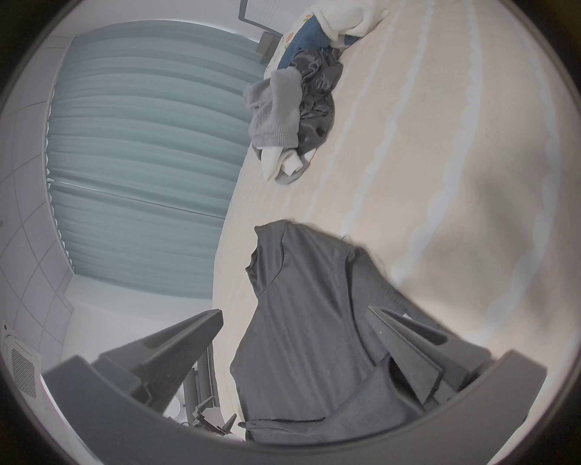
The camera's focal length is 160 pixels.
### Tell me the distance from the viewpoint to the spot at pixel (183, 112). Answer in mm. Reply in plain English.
From the viewpoint of this photo, the spot at pixel (183, 112) is 1012 mm away.

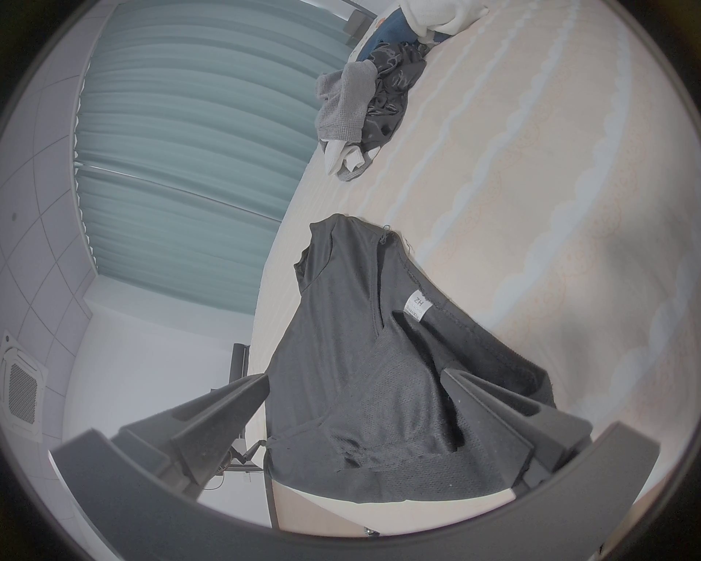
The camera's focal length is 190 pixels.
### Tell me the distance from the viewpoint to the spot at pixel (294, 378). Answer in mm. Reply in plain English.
From the viewpoint of this photo, the spot at pixel (294, 378) is 337 mm away.

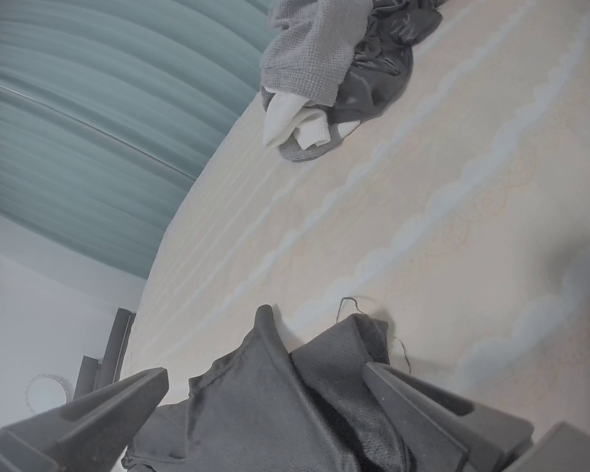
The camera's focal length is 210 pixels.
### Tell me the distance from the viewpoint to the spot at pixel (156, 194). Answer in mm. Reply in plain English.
From the viewpoint of this photo, the spot at pixel (156, 194) is 1592 mm away.

